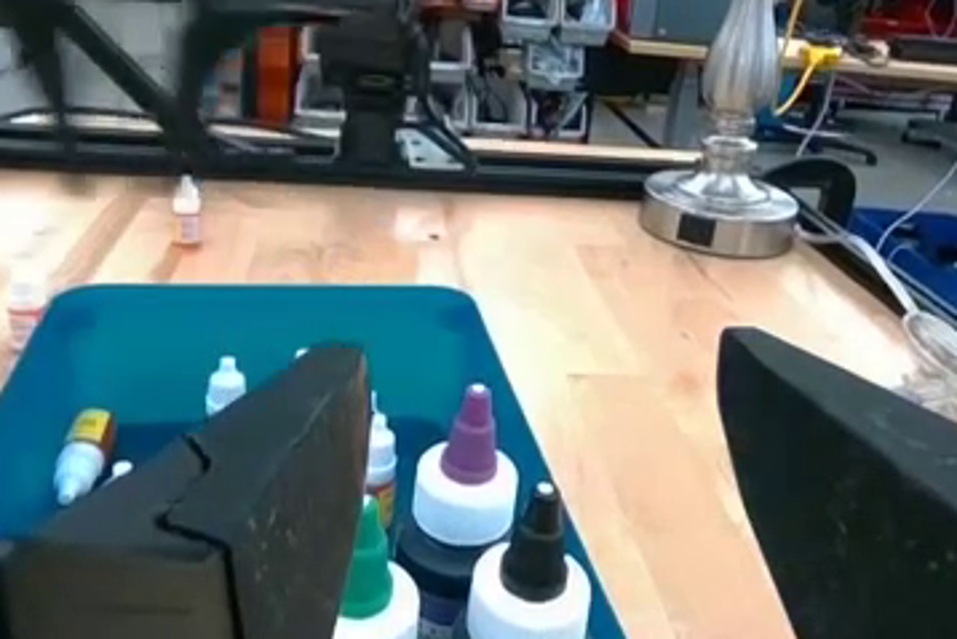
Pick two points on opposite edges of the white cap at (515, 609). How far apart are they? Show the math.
True size ≈ 2.7 cm
Opposite edges: (467, 600), (585, 624)
Size in pixels = √((585 - 467)² + (624 - 600)²) = 120 px
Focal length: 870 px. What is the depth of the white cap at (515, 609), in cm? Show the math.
Distance from the camera = focal length × true size / size in pixels = 870 × 2.7 / 120 = 19.6 cm
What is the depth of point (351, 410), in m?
0.088
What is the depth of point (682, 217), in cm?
68.1
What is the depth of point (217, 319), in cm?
39.4
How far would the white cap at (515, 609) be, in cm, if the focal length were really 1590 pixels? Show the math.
Distance from the camera = focal length × true size / size in pixels = 1590 × 2.7 / 120 = 35.8 cm
